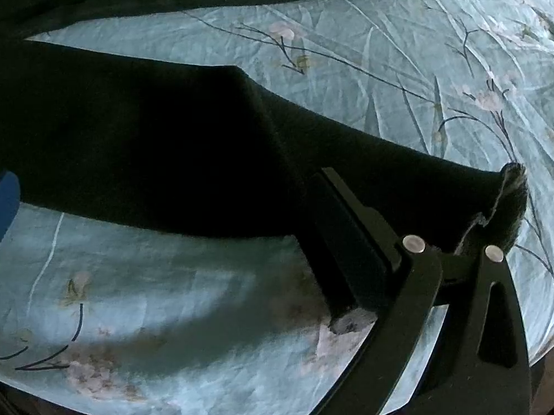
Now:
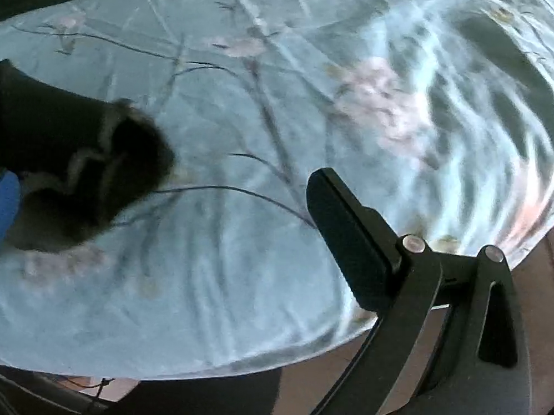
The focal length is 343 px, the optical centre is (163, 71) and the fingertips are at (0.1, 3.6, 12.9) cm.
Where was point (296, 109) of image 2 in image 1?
[536, 170]
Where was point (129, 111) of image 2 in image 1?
[519, 182]
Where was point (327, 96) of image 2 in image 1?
[553, 160]
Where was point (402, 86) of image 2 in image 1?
out of view
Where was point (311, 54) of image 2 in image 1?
[534, 116]
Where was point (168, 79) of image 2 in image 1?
[438, 125]
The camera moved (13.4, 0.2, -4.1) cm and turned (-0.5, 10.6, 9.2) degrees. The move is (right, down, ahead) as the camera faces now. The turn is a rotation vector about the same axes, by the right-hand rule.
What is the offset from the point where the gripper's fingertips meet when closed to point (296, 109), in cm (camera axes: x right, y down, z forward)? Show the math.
In image 1: (536, 170)
Lens distortion: too large to triangulate
Depth by eye ~ 18.1 cm
Right of the camera ~ 7.5 cm
Down from the camera ~ 2.1 cm
Offset = (right, down, depth) - fingertips = (7.5, 2.1, 18.1) - (0.1, 3.6, 12.9) = (7.4, -1.5, 5.2) cm
If I closed now, would that point be between the fingertips? no
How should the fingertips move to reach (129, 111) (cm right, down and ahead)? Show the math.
In image 1: (519, 182)
Lens distortion: too large to triangulate
Depth by eye ~ 13.2 cm
Right of the camera = (x - centre x) * depth / focal length = (129 - 163) * 13.2 / 343 = -1.3 cm
Down from the camera = (y - centre y) * depth / focal length = (111 - 71) * 13.2 / 343 = 1.5 cm
Offset = (right, down, depth) - fingertips = (-1.3, 1.5, 13.2) - (0.1, 3.6, 12.9) = (-1.4, -2.1, 0.3) cm
If I closed now, would that point be between the fingertips? no
